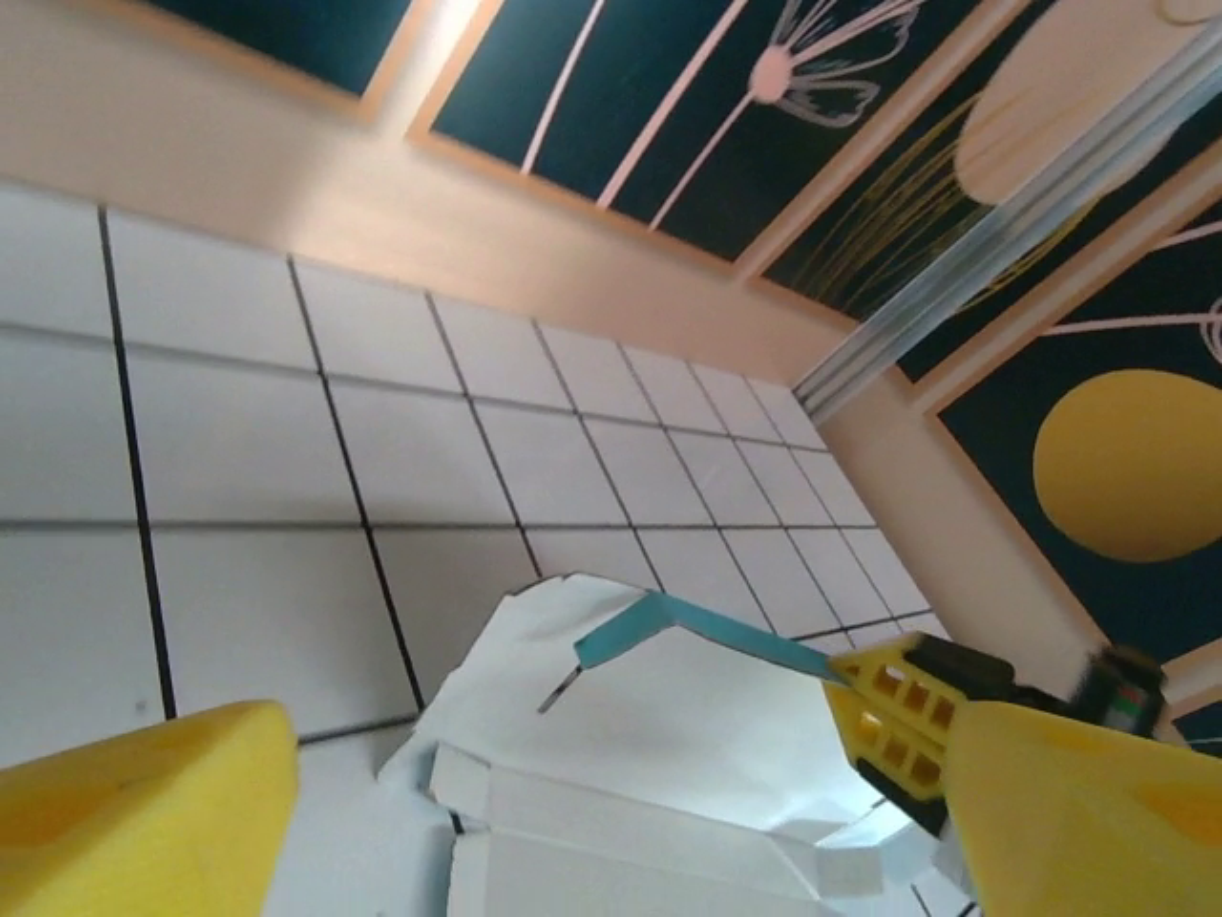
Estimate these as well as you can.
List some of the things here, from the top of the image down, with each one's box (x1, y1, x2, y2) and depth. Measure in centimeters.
white cardboard box: [380, 575, 936, 917], 37.1 cm
teal bent tool: [538, 592, 844, 713], 26.6 cm

